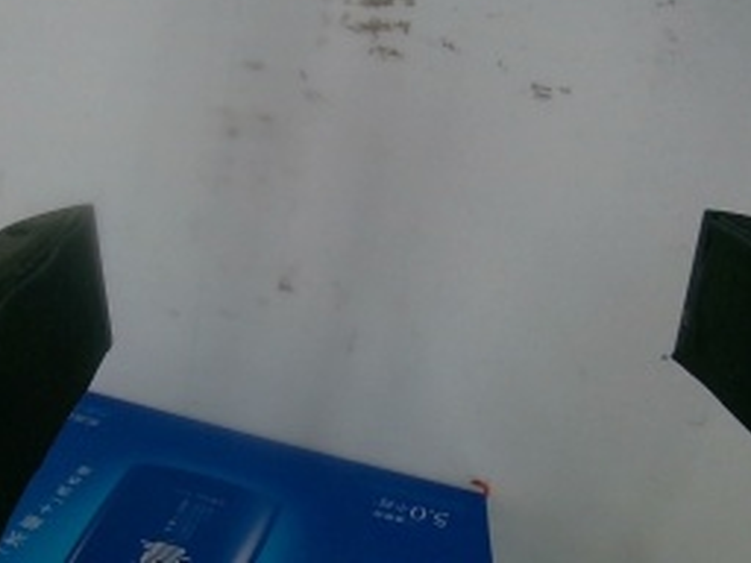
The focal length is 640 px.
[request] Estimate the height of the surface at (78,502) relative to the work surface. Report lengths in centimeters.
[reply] Relative to the work surface, the height of the surface at (78,502) is 7.5 centimetres.
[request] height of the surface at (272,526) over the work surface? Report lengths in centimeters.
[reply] Relative to the work surface, the height of the surface at (272,526) is 5.9 centimetres.
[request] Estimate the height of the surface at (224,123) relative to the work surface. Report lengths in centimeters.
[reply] Relative to the work surface, the height of the surface at (224,123) is 0.0 centimetres.
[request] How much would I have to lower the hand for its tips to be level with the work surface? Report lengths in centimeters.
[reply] The fingertips are 17.1 centimetres off the work surface.
